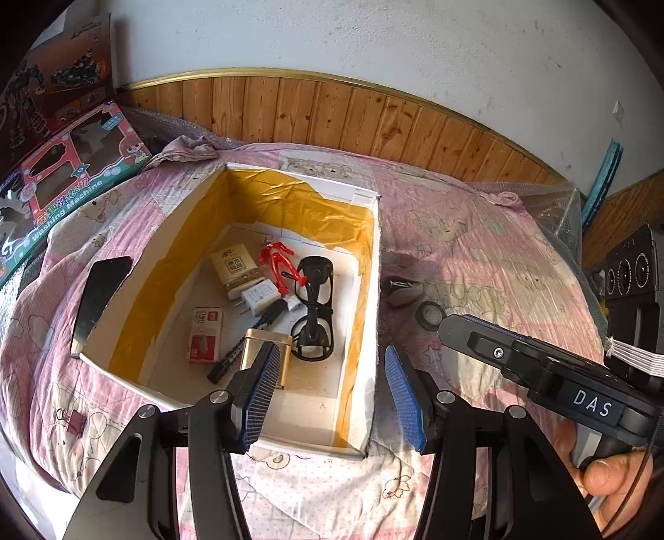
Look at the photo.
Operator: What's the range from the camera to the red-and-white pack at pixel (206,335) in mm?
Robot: 264
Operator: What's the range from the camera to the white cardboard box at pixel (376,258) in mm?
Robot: 241
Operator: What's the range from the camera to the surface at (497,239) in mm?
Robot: 566
